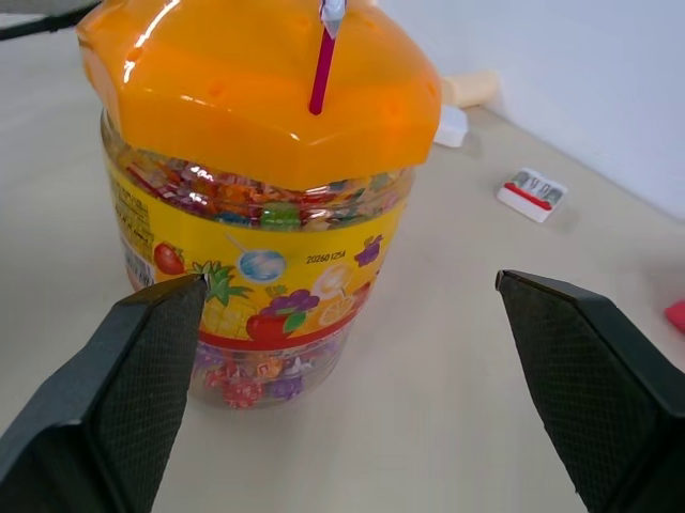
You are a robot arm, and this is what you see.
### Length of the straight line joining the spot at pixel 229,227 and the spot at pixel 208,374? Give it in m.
0.113 m

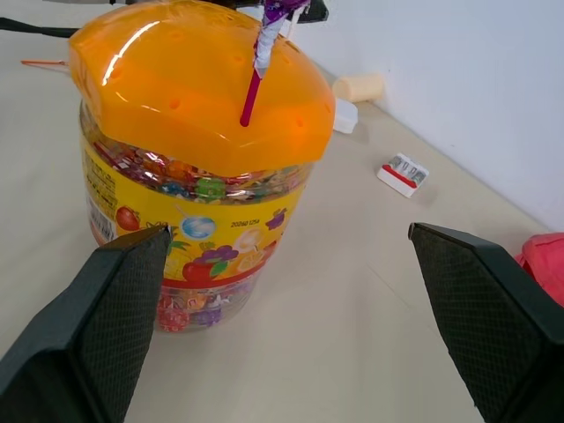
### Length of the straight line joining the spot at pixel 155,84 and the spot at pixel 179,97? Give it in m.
0.011 m

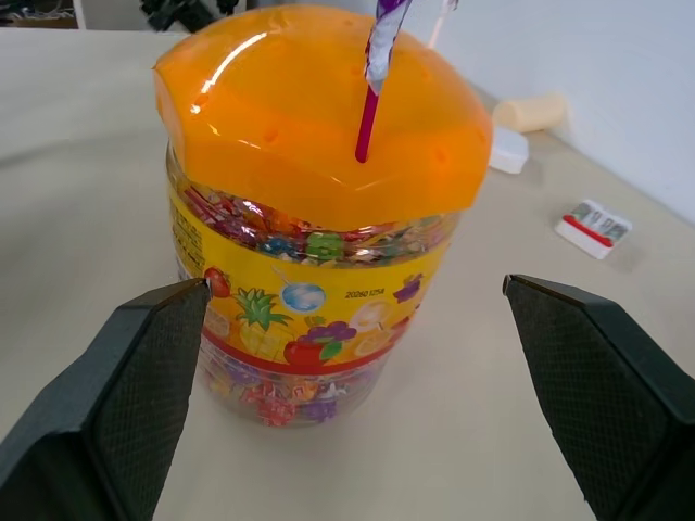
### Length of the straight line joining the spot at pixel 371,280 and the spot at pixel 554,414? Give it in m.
0.083 m

